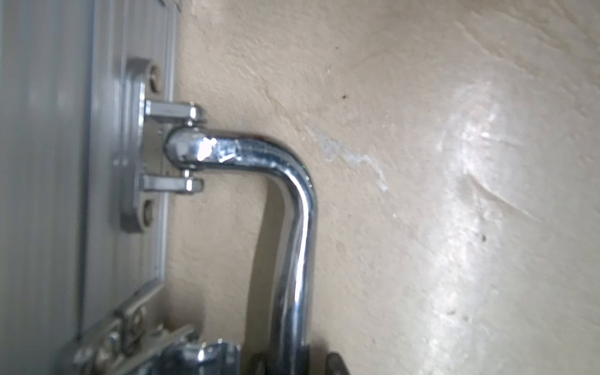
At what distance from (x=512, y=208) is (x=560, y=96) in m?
0.031

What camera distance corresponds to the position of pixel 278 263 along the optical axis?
0.082 meters

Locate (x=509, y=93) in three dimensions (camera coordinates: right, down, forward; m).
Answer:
(0.056, -0.024, 0.085)

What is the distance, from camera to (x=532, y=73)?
85 millimetres

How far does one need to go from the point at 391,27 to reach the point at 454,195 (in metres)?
0.045

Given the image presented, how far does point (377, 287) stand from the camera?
8.6 cm

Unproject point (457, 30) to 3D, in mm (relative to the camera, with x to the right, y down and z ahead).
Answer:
(42, -39, 84)

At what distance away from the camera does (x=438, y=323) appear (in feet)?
0.285

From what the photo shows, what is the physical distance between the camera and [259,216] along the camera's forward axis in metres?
0.085

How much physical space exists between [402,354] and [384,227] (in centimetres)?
3.3

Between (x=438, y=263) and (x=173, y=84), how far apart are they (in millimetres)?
83

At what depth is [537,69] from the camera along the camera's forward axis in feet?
0.278

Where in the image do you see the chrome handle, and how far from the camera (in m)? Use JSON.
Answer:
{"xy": [297, 230], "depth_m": 0.080}

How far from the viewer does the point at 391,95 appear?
0.084 m

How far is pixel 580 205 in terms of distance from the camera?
8.7 centimetres
